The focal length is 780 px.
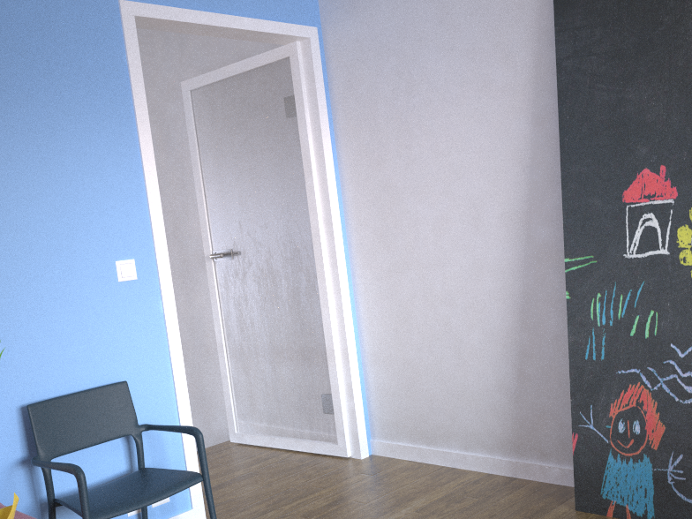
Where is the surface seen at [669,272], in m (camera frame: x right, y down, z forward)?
(1.09, 0.04, 2.60)

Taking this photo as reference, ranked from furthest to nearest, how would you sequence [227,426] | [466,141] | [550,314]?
[227,426] > [466,141] > [550,314]

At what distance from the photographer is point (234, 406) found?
14.7ft

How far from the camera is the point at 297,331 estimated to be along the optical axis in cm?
407

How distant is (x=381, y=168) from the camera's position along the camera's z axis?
3687 millimetres

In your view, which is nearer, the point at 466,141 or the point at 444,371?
the point at 466,141

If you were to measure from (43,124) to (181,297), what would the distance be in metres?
2.28

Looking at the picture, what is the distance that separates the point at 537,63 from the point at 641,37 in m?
0.46

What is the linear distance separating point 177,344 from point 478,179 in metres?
1.42

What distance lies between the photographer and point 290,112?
392cm

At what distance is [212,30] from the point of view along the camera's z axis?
11.5 ft

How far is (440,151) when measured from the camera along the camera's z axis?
11.2ft

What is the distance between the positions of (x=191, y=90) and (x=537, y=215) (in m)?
2.22

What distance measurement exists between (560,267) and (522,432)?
2.43 ft

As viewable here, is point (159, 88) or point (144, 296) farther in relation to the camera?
point (159, 88)

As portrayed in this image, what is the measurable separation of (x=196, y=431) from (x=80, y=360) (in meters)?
0.53

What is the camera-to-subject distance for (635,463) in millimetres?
2681

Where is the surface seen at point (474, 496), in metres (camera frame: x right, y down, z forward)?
(0.53, 0.97, 3.14)

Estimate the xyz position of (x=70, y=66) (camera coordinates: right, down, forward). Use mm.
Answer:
(-1019, -710, 2982)

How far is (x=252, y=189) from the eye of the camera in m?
4.17

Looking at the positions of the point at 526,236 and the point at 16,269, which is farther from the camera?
the point at 526,236

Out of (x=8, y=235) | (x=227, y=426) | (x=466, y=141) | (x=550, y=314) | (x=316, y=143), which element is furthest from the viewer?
(x=227, y=426)

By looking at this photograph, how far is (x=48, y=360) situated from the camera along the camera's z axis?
284 centimetres
